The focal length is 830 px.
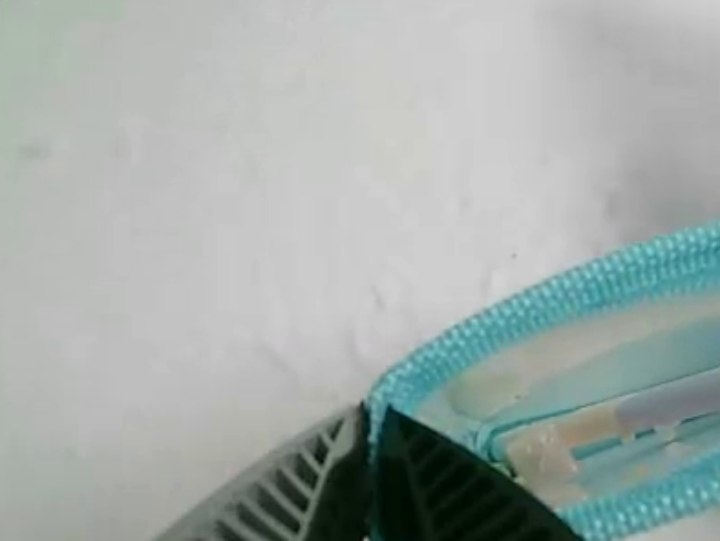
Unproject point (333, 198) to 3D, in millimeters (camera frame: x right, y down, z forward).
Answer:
(-11, -31, 360)

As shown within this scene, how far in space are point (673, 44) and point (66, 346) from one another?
290mm

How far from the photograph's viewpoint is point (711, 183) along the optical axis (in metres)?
0.322

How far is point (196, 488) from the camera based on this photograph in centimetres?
32.8

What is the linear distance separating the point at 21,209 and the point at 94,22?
0.104 metres

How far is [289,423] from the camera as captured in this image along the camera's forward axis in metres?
0.329

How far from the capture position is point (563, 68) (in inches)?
13.97

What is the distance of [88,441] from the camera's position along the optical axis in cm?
35.1

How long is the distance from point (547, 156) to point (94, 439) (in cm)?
22.2

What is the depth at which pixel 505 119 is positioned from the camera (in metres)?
0.354

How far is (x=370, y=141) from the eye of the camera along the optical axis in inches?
14.34

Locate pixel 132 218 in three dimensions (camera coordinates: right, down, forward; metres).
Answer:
(-0.102, -0.024, 0.378)

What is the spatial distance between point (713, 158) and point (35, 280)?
0.294 m

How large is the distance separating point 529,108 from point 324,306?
0.399 feet

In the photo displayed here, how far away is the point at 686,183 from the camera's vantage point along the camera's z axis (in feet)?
1.067

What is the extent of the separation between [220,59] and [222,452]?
0.603ft

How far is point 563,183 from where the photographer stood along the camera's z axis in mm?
338

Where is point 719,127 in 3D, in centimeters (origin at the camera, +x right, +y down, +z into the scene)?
(14.5, -5.8, 33.0)
